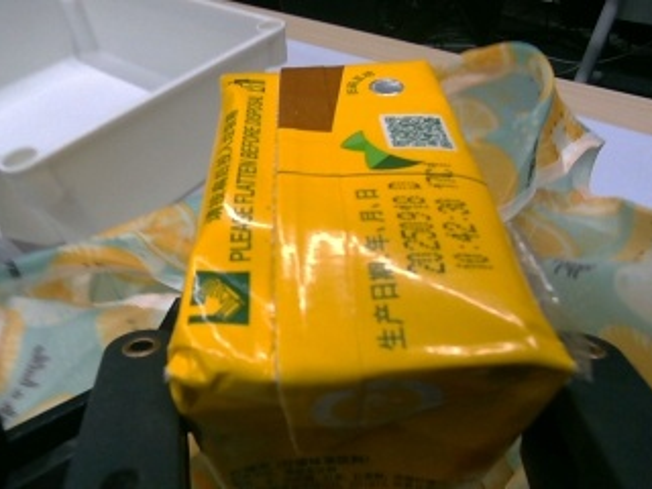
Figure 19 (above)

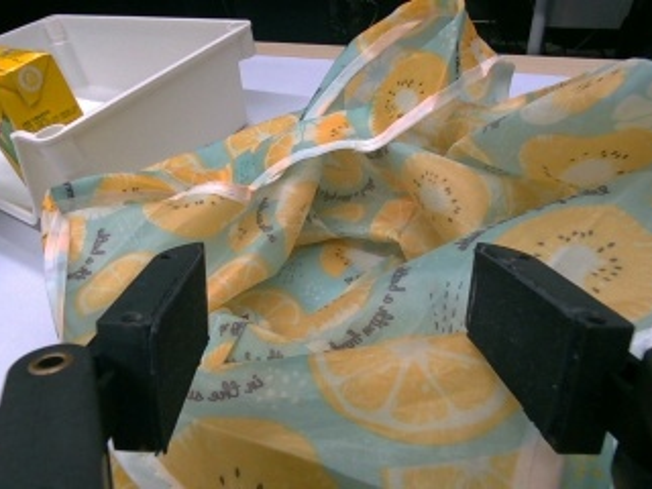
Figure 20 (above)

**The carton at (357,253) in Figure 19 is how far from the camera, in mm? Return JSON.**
{"value_mm": 65}

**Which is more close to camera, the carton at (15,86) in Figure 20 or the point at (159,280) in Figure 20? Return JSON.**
{"value": "point at (159,280) in Figure 20"}

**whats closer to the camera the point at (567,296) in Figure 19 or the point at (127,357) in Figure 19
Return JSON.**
{"value": "point at (127,357) in Figure 19"}

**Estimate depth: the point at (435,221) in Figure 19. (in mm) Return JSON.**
{"value_mm": 70}

